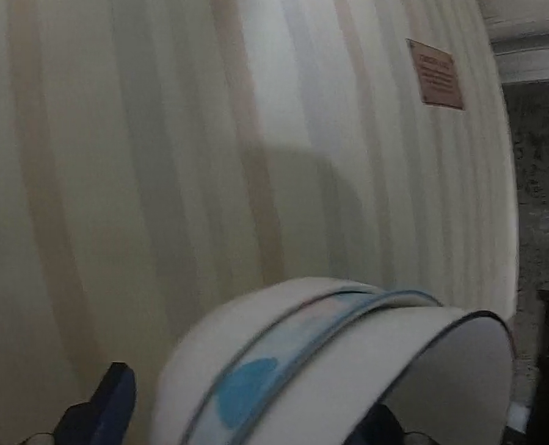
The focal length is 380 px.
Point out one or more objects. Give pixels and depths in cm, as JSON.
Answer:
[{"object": "striped wall", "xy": [100, 130], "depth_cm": 11.3}, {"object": "small plaque", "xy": [436, 73], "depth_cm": 24.7}]

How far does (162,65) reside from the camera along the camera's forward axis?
12.6 cm

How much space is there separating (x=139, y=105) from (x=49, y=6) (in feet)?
0.175

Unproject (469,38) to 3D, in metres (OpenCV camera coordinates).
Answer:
(0.196, -0.185, 0.300)

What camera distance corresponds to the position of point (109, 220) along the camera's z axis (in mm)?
115

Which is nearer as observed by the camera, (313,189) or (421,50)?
(313,189)

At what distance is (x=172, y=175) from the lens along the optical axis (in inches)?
5.09

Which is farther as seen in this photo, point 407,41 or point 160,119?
point 407,41

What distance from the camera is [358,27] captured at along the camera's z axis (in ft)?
0.637

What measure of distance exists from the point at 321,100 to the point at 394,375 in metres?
0.142

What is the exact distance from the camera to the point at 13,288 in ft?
0.312

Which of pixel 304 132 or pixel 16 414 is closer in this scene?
pixel 16 414

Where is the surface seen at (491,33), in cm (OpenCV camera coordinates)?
(28.0, -24.6, 37.0)

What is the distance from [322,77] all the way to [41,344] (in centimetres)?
16.7

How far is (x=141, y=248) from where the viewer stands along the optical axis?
0.401 feet

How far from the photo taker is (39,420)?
97 millimetres

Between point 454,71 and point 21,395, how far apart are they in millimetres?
346

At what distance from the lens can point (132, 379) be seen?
98 mm
